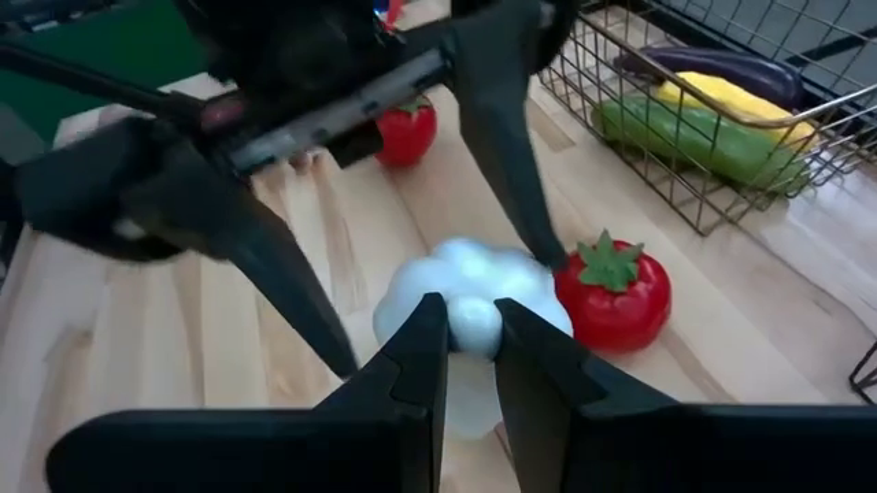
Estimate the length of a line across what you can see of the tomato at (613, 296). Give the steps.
True size ≈ 6.3 cm
Endpoints: (570, 254), (654, 337)
Size in pixels = √((654 - 570)² + (337 - 254)²) = 118 px
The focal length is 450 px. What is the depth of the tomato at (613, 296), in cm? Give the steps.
Depth = focal length · true size / size in pixels = 450 · 6.3 / 118 = 24.0 cm
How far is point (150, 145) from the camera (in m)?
0.128
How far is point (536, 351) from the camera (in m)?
0.078
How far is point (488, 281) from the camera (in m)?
0.122
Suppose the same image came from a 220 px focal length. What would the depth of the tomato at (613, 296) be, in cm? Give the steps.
Depth = focal length · true size / size in pixels = 220 · 6.3 / 118 = 11.7 cm
